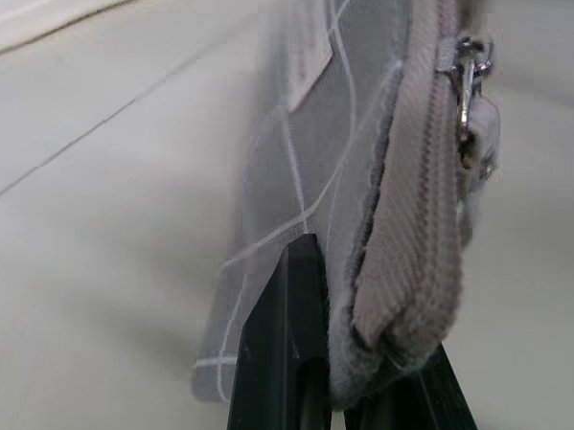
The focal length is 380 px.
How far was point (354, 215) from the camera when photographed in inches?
2.66

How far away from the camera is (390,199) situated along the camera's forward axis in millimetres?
61

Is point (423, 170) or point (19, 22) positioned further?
point (19, 22)

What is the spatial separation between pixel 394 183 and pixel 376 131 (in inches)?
0.51

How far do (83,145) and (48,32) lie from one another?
6.04 inches

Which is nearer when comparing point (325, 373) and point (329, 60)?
point (325, 373)

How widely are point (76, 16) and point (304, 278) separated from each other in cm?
35.8

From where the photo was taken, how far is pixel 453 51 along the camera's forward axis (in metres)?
0.068

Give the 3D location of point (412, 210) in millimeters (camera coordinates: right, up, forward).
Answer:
(20, 1, 59)

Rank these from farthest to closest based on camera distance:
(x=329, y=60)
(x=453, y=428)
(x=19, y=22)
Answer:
(x=19, y=22)
(x=329, y=60)
(x=453, y=428)

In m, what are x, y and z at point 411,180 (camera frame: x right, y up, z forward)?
(0.020, 0.006, 0.060)

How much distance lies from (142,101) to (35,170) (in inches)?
3.22

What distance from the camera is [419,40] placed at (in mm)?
71

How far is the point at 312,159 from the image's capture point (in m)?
0.108

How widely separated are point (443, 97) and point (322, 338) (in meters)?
0.046

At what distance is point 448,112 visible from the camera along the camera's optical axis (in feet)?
0.211

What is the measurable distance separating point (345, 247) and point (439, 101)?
0.098 feet

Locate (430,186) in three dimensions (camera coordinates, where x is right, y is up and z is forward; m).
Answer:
(0.023, 0.005, 0.059)

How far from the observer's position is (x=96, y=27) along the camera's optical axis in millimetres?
329

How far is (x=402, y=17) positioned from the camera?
0.250 ft

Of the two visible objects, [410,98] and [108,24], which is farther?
[108,24]

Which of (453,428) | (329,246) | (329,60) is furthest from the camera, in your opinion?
(329,60)

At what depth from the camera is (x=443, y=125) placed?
0.063 m
